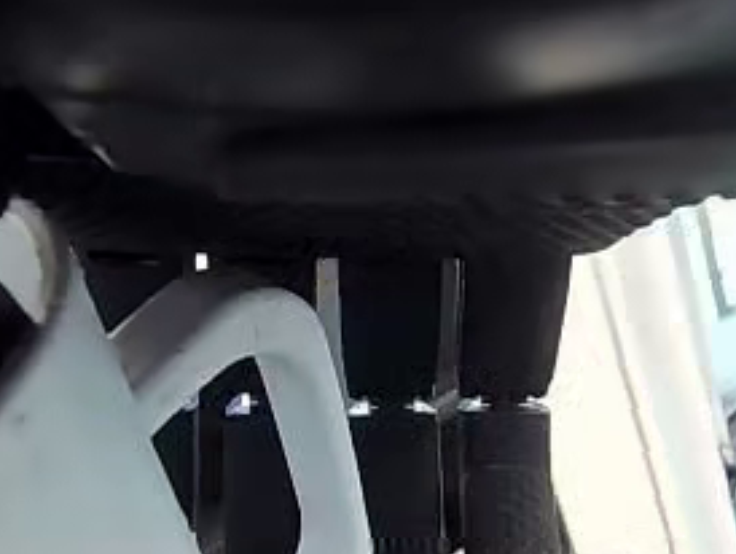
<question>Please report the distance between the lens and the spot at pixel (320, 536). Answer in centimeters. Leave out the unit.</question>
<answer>11.4</answer>
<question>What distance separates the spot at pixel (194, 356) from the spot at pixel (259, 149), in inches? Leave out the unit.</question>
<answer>1.4</answer>
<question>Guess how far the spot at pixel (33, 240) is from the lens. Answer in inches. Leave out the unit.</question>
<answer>2.9</answer>
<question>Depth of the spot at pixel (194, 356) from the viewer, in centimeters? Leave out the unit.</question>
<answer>9.2</answer>
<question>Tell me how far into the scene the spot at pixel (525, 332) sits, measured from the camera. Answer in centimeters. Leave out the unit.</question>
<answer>13.0</answer>
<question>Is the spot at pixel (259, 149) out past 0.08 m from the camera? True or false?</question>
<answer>False.</answer>
